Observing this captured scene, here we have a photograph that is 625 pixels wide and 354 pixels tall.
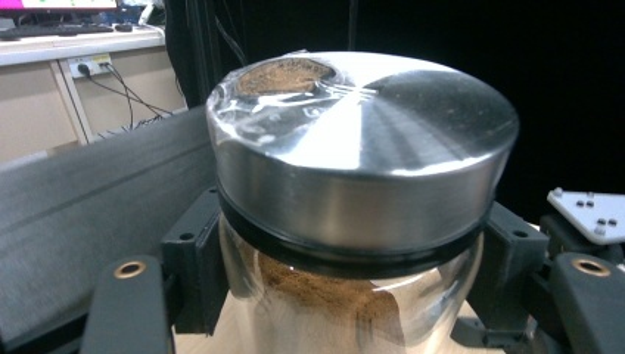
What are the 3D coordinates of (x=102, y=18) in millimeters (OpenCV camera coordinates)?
(-1160, -878, 1752)

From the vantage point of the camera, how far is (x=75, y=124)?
4.957 ft

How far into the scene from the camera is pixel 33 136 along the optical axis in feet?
4.561

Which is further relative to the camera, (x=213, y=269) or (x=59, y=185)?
(x=59, y=185)

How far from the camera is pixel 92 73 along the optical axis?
150.1 cm

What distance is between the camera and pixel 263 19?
52.34 inches

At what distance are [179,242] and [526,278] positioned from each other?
0.261 feet

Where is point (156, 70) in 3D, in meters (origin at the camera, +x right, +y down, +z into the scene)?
(-0.872, -0.601, 1.783)

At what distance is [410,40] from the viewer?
833 mm

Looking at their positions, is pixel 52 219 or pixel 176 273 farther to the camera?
pixel 52 219

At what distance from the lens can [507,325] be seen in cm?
7.9

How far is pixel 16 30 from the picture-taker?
4.670 feet

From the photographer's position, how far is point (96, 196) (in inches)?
9.91

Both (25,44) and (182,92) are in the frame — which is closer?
(25,44)

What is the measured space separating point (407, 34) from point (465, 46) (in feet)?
0.520

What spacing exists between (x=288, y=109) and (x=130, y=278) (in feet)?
0.152

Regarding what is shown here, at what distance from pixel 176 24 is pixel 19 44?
60.7 cm

